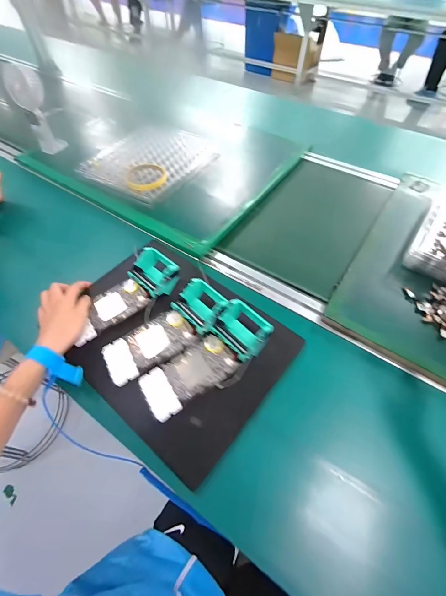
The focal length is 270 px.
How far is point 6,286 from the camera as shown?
2.013 feet

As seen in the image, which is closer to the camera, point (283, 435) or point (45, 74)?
point (283, 435)

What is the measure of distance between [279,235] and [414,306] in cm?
33.0

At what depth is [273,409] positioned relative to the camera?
0.412 metres

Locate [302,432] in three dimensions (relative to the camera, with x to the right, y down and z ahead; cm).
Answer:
(11.7, 19.9, 40.5)

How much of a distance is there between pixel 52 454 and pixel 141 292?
3.203 ft

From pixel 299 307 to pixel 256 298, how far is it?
0.245 ft

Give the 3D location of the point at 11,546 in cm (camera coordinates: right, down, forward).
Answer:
(-71.6, 83.9, 92.5)

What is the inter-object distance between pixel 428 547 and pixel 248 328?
31.8cm

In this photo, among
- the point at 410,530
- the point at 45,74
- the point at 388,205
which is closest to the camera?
the point at 410,530

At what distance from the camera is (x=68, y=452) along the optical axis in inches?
41.68

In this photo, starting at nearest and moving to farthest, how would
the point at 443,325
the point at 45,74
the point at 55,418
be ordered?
the point at 443,325 < the point at 55,418 < the point at 45,74

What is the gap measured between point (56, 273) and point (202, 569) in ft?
2.275

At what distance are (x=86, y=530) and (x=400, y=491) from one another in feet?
3.925

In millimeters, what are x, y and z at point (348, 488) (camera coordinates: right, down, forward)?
(168, 254, 365)

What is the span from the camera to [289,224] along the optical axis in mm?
662

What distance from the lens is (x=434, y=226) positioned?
18.88 inches

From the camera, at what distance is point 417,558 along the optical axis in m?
0.303

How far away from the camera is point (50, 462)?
1031 millimetres

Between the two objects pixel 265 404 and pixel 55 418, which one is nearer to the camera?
pixel 265 404

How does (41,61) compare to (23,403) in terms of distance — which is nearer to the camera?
(23,403)

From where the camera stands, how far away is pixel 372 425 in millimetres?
385

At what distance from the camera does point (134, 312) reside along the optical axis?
434 mm
